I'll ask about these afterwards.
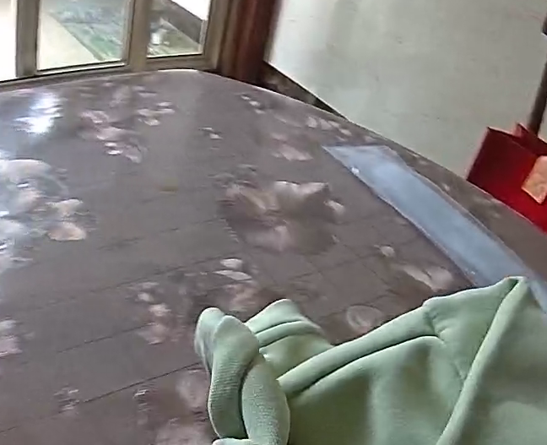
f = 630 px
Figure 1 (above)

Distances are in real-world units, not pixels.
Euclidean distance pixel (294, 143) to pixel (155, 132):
11 centimetres
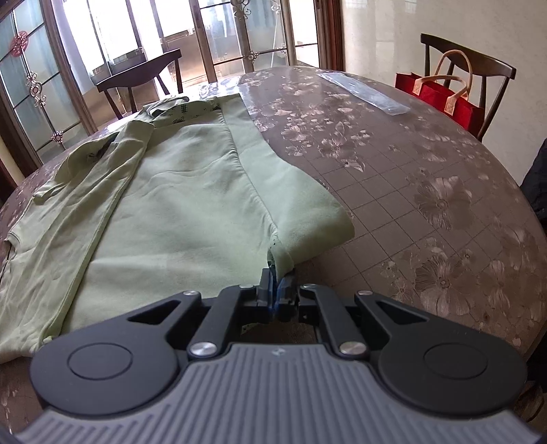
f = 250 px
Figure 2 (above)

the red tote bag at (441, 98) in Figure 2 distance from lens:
60 centimetres
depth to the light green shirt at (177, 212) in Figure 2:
27 centimetres
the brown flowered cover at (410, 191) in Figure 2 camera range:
26 centimetres
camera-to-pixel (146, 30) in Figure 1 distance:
240 centimetres
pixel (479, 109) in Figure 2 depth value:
52 centimetres
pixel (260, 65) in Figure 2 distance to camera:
214 centimetres
